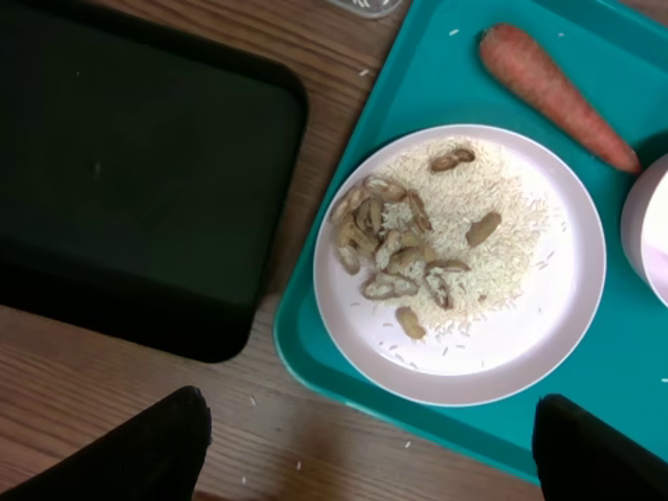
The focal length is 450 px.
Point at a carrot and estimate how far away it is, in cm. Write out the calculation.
Location: (518, 61)
Opposite edges: (485, 33), (639, 170)
Apparent size = √((639 − 485)² + (170 − 33)²) = 206 px
Actual size ≈ 12.7 cm
Depth = focal length × actual size / apparent size = 450 × 12.7 / 206 = 27.7 cm
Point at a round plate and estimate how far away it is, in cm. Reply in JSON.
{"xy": [472, 368], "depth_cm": 32.0}
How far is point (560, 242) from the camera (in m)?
0.30
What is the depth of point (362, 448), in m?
0.34
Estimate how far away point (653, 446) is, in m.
0.34
